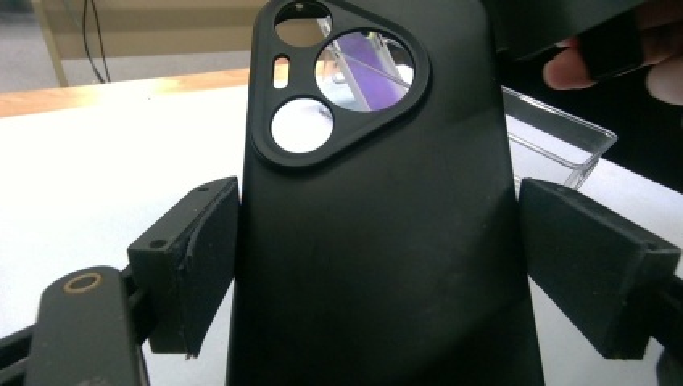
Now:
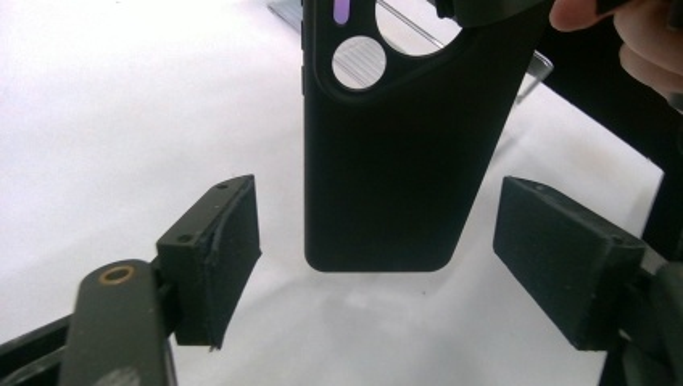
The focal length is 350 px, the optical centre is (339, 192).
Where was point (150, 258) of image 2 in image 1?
hidden
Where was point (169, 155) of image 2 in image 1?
hidden
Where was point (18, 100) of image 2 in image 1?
[97, 191]
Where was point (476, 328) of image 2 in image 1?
out of view
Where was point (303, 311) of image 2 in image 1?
out of view
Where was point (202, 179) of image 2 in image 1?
hidden
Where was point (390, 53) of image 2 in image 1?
moved
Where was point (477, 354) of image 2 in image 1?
out of view
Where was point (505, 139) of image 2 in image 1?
hidden
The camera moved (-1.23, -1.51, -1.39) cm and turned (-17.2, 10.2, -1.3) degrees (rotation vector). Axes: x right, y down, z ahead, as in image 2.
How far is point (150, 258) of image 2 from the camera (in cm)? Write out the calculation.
Same point in image 1: hidden, so can't triangulate
Depth ≈ 17.9 cm
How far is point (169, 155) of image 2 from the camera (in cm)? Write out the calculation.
Same point in image 1: hidden, so can't triangulate
Depth ≈ 21.8 cm
